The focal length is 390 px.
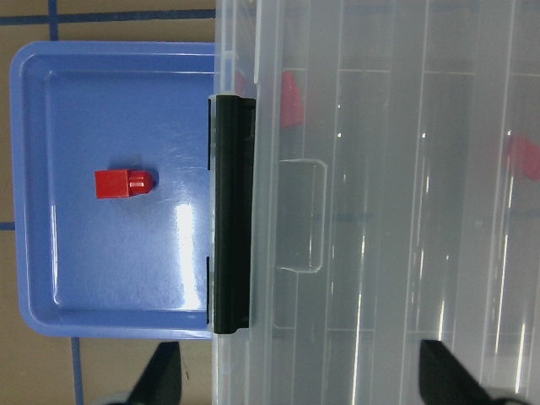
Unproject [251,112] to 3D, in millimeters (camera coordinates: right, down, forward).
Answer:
(-17, -68, 295)

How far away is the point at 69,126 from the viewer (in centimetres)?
45.9

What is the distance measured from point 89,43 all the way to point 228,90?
240 mm

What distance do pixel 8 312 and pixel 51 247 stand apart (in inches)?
4.04

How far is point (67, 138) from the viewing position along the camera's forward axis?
0.460 metres

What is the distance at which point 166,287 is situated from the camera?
0.472 m

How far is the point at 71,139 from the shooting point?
1.510ft

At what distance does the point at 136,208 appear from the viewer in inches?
18.32

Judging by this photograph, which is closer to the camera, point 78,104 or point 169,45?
point 169,45

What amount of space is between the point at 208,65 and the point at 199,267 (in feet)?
0.771

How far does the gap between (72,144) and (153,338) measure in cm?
24.8

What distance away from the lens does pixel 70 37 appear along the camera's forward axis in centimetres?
45.3

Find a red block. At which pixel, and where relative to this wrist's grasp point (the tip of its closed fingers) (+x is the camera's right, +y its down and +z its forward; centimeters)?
(123,183), offset (-17.8, -7.9, 27.2)

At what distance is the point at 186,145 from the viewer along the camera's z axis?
459 mm

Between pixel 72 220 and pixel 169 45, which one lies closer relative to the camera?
pixel 169 45

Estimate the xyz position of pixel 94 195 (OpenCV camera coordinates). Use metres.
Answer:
(-0.214, -0.008, 0.465)

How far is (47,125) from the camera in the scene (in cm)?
45.9

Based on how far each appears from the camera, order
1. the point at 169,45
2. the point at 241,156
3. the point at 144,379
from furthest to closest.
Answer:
the point at 169,45
the point at 241,156
the point at 144,379
